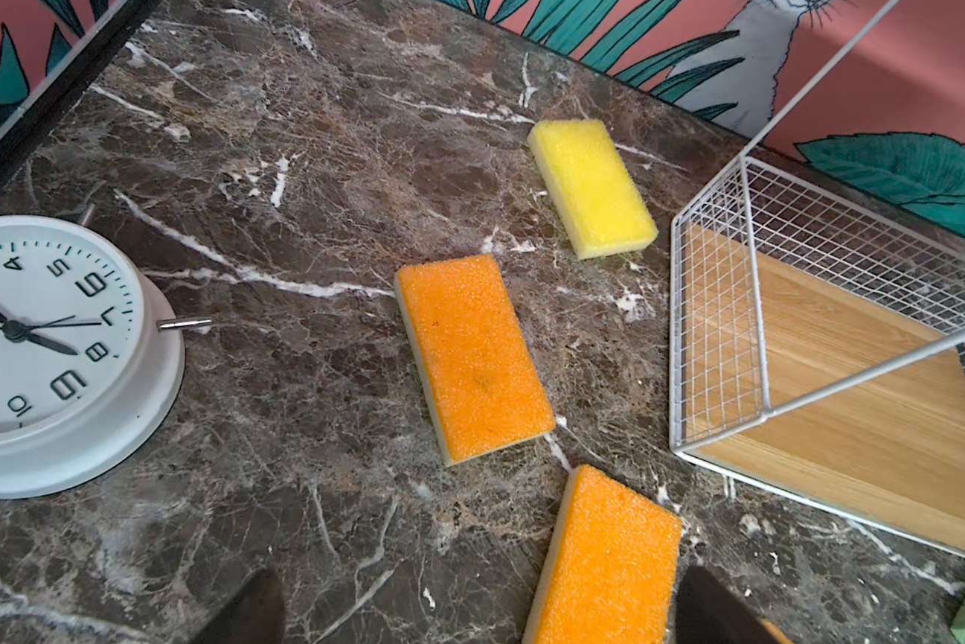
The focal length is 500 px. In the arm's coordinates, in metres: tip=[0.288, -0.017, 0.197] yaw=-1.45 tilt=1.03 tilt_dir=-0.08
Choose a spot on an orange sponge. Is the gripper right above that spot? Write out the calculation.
Orange sponge: at (600, 610)
Going straight down, the gripper lands at: (359, 609)
Gap right in the image ~ 0.122 m
Gap up in the image ~ 0.000 m
Image right, in the arm's axes = (cos(yaw), sin(yaw)) = (cos(-1.45), sin(-1.45)) = (0.121, -0.993)
Image up, in the arm's axes = (-sin(yaw), cos(yaw)) = (0.993, 0.121)
Move = gap right * image right + gap up * image up = 0.122 * (0.121, -0.993) + 0.000 * (0.993, 0.121) = (0.015, -0.121) m
Target = tip + move = (0.288, -0.017) + (0.015, -0.121) = (0.303, -0.138) m
Length of the move = sqrt(0.015**2 + (-0.121)**2) = 0.122 m
Lined up (within 0.02 m)? 0.122 >= 0.02, so no
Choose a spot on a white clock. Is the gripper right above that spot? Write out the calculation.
White clock: at (8, 348)
Going straight down, the gripper lands at: (359, 609)
Gap right in the image ~ -0.162 m
Gap up in the image ~ 0.089 m
Image right, in the arm's axes = (cos(yaw), sin(yaw)) = (cos(-1.45), sin(-1.45)) = (0.121, -0.993)
Image up, in the arm's axes = (-sin(yaw), cos(yaw)) = (0.993, 0.121)
Move = gap right * image right + gap up * image up = -0.162 * (0.121, -0.993) + 0.089 * (0.993, 0.121) = (0.069, 0.172) m
Target = tip + move = (0.288, -0.017) + (0.069, 0.172) = (0.357, 0.155) m
Length of the move = sqrt(0.069**2 + 0.172**2) = 0.185 m
Lined up (within 0.02 m)? 0.185 >= 0.02, so no
